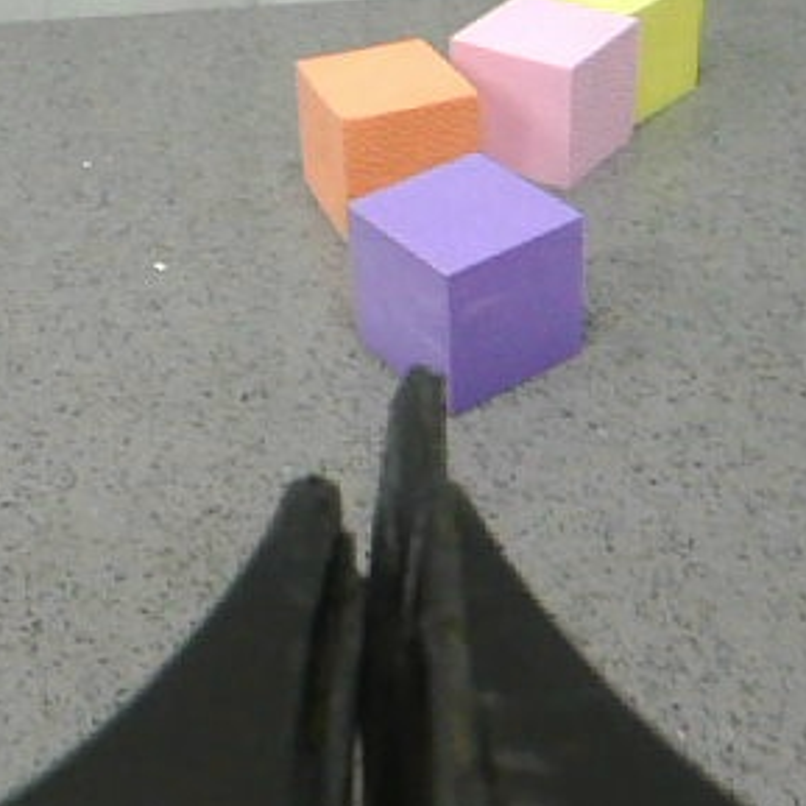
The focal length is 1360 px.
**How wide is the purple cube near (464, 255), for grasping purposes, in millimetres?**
I'd estimate 91mm.

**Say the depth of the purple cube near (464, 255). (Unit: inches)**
I'd estimate 17.6in.

